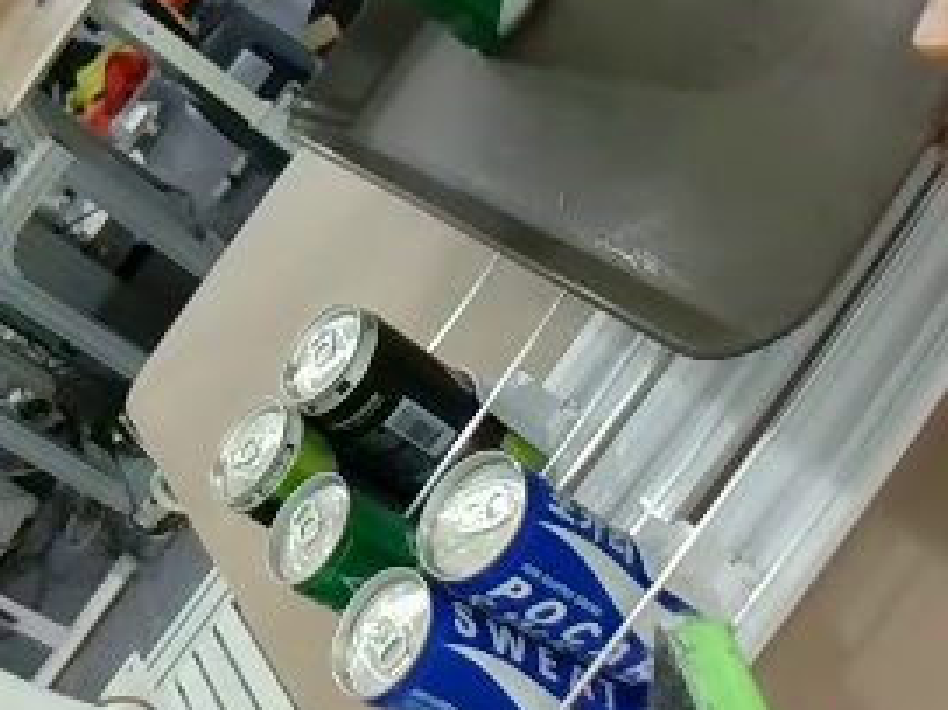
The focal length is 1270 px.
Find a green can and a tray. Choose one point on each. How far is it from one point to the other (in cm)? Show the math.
Green can: at (337, 533), depth ≈ 50.9 cm
Tray: at (711, 110), depth ≈ 47.6 cm
Difference across the image ≈ 22.1 cm
Depth difference = 50.9 - 47.6 = 3.3 cm
Straight-line distance = sqrt(difference across the image^2 + depth difference^2) = sqrt(22.1^2 + 3.3^2) = 22.3 cm
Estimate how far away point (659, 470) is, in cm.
58.5
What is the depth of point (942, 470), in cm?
47.6
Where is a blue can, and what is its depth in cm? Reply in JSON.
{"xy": [515, 550], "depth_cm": 43.5}
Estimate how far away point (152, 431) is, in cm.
103.1
